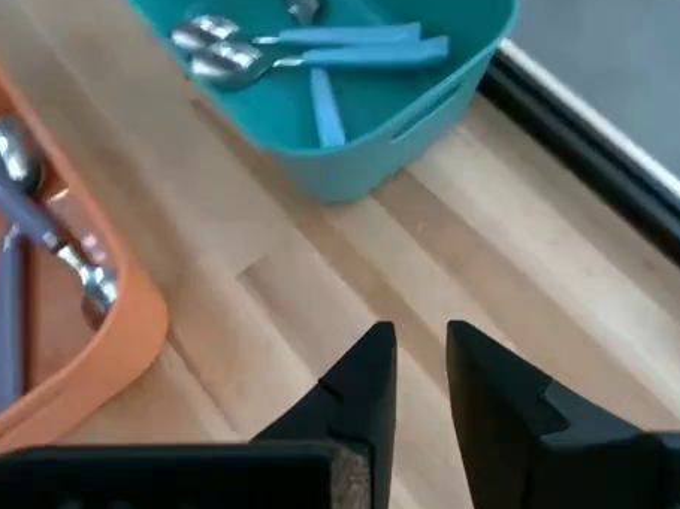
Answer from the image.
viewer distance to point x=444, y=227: 26.7 centimeters
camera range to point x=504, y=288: 25.2 centimeters
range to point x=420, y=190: 27.6 centimeters
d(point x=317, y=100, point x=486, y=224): 12.2 centimeters
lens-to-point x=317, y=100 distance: 28.8 centimeters
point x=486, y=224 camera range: 26.5 centimeters
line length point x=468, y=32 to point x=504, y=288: 14.0 centimeters
